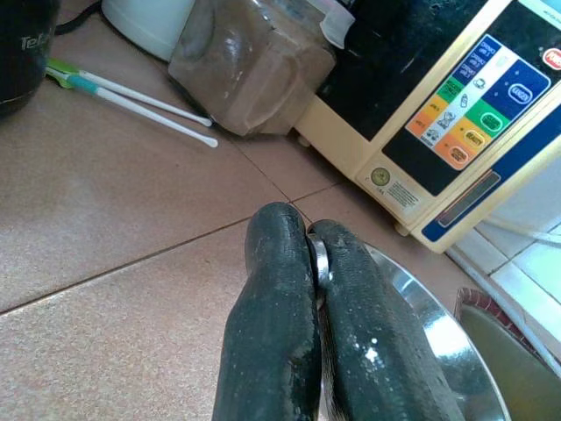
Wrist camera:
**depth from camera for the point at [367, 282]
(Unit: millimetres)**
approx. 67 mm

**In terms of distance to the camera, which is greater: the point at [165, 36] or the point at [508, 21]?**
the point at [165, 36]

**What's the camera depth reading for the point at [496, 226]? (Unit: millimetres)**
approx. 479 mm

**distance from camera to the point at [436, 142]? (Unit: millimetres)**
approx. 336 mm

